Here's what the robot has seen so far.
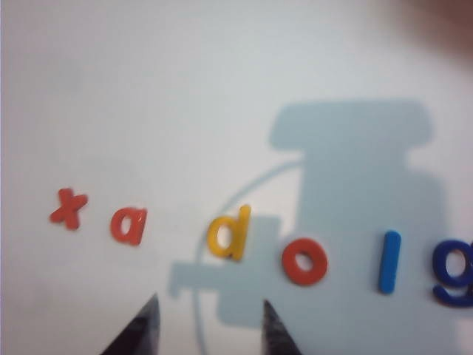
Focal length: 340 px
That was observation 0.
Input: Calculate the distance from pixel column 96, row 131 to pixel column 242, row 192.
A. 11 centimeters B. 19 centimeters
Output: A
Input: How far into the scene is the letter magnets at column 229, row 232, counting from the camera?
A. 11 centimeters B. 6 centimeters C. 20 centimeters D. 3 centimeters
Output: C
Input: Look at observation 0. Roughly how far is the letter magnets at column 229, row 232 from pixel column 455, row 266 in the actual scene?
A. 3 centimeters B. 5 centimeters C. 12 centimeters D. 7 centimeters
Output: C
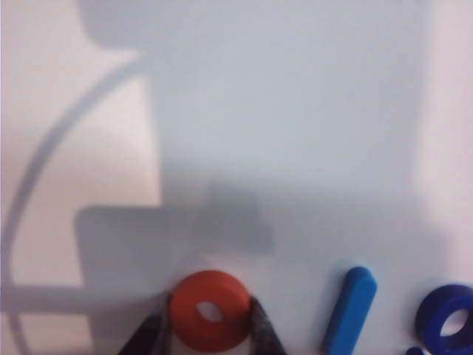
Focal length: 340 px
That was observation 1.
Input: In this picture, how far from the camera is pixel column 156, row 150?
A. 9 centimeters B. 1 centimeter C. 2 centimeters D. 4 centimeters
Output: A
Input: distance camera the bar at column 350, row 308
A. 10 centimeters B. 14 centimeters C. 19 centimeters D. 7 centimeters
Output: A
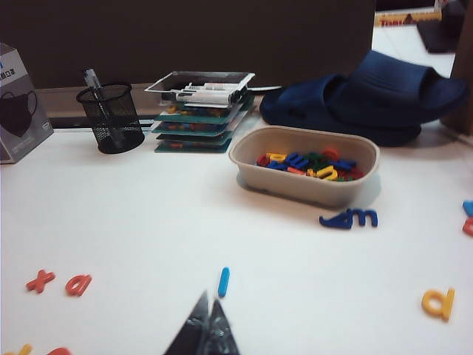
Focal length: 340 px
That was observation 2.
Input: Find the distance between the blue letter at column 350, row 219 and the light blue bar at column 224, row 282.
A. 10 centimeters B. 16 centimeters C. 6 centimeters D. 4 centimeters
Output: B
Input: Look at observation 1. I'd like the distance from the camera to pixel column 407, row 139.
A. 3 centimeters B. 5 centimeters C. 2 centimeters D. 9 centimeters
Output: D
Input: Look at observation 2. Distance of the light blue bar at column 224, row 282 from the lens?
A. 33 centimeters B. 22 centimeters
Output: A
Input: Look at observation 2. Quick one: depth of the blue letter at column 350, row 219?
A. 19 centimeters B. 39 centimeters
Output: B
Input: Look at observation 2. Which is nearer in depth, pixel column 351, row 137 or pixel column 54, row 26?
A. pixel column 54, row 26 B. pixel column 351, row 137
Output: B
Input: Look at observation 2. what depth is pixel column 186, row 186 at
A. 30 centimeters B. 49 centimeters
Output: B
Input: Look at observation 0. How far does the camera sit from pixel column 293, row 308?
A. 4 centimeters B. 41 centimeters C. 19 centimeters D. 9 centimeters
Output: C
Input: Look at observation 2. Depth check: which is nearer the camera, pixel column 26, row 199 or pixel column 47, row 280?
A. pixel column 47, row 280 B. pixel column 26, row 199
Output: A
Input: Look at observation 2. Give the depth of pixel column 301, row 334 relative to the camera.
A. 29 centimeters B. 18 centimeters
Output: A
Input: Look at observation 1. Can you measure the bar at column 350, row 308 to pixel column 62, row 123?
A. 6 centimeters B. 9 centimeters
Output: B
